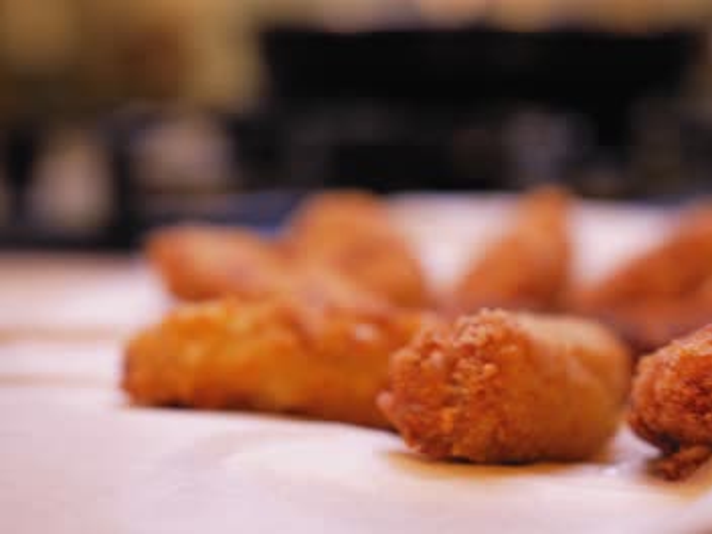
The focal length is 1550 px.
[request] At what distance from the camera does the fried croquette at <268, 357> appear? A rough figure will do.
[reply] 0.35 metres.
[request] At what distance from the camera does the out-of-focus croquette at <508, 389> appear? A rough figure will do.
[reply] 0.31 metres.
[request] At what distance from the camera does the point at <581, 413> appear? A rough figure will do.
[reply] 0.33 metres.
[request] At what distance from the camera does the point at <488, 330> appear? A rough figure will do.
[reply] 0.32 metres.
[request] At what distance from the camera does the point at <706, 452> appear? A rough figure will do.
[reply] 0.31 metres.
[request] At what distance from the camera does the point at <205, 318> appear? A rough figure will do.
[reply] 0.37 metres.
